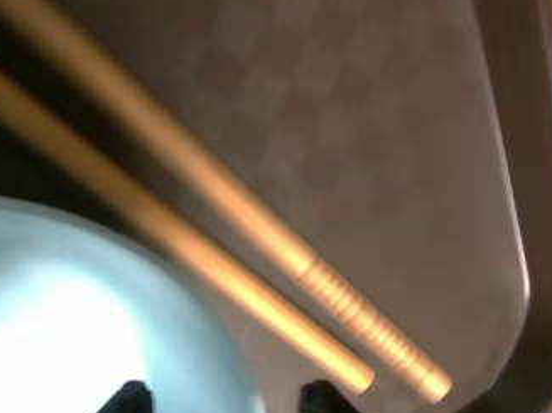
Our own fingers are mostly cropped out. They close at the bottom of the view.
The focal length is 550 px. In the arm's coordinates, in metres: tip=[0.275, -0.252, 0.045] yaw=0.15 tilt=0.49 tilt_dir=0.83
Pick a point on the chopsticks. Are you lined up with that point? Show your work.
Chopsticks: pixel (184, 245)
Where the gripper would land: (151, 327)
Error right in the image: about 0.011 m
Error up in the image: about 0.018 m
Image right, in the arm's axes = (cos(yaw), sin(yaw)) = (cos(0.15), sin(0.15)) = (0.989, 0.149)
Image up, in the arm's axes = (-sin(yaw), cos(yaw)) = (-0.149, 0.989)
Move = error right * image right + error up * image up = 0.011 * (0.989, 0.149) + 0.018 * (-0.149, 0.989) = (0.008, 0.019) m
Target = tip + move = (0.275, -0.252) + (0.008, 0.019) = (0.283, -0.233) m
Distance to move = sqrt(0.008^2 + 0.019^2) = 0.021 m
Lined up (within 0.02 m)? 0.021 >= 0.02, so no
